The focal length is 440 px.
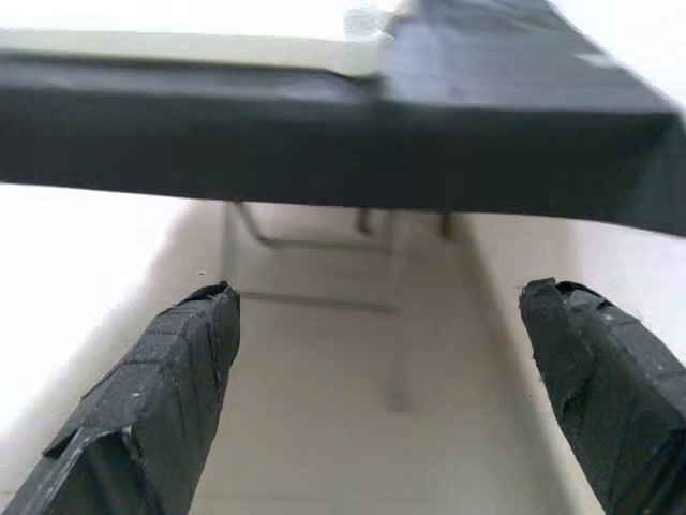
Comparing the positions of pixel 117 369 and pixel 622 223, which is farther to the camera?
pixel 622 223

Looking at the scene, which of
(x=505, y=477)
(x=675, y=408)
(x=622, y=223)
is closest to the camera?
(x=675, y=408)

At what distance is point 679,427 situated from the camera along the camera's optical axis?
0.058 m

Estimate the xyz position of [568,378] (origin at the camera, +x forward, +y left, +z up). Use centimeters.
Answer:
(8.2, -4.3, -2.4)

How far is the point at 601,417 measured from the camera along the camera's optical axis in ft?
0.241

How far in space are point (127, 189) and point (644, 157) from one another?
1.797ft

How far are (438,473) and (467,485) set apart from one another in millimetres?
57

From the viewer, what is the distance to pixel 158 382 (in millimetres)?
68

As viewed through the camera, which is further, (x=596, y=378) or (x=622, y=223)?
(x=622, y=223)

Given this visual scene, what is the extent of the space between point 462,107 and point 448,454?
721mm

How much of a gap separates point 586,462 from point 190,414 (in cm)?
7.2

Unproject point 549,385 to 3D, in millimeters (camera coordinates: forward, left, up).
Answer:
(88, -42, -27)

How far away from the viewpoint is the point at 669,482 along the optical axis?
0.203 feet

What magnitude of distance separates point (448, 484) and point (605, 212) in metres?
0.635

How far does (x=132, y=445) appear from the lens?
6.0 centimetres

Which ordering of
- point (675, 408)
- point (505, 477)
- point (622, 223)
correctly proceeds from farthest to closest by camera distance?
point (505, 477)
point (622, 223)
point (675, 408)

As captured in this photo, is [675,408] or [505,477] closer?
[675,408]

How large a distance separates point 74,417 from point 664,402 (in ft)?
0.275

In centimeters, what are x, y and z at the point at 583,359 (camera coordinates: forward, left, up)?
(7.8, -4.4, -1.9)

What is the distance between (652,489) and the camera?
64mm

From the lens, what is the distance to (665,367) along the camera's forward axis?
2.63 inches

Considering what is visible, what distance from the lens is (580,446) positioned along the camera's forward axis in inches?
3.11

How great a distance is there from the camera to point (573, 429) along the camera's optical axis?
81 mm
